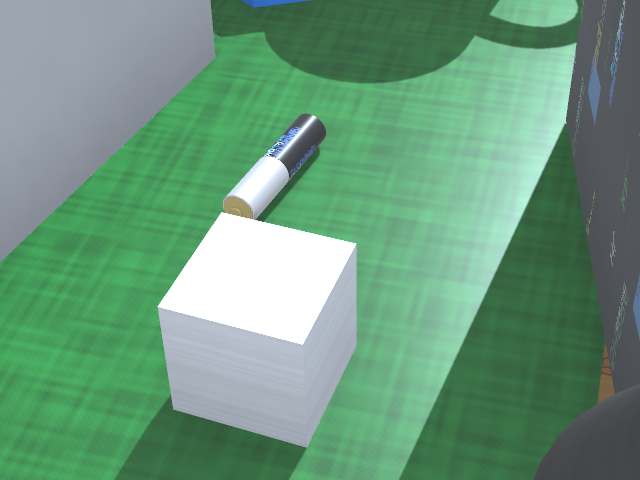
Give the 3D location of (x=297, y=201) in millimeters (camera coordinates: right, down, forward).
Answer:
(-6, -11, 346)

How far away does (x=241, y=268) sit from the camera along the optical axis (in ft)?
0.899

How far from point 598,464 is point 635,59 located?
149mm

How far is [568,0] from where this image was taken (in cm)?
42.8

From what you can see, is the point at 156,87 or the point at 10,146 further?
the point at 156,87

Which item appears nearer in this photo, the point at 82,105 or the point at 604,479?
the point at 604,479

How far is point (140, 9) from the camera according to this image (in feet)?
1.163

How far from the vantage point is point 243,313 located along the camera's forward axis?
26.3 centimetres

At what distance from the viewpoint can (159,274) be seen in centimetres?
32.4

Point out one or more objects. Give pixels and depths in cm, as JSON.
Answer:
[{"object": "battery", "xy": [275, 168], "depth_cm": 34.2}]

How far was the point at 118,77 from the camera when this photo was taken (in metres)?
0.355

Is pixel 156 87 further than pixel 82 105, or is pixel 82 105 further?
pixel 156 87

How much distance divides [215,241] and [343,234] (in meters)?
0.062

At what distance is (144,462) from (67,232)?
0.087m

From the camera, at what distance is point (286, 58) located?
1.322ft

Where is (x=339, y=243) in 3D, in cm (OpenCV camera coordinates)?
(0.5, 0.1, 28.0)

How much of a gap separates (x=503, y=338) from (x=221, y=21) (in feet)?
0.577

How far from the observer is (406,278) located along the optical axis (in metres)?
0.321
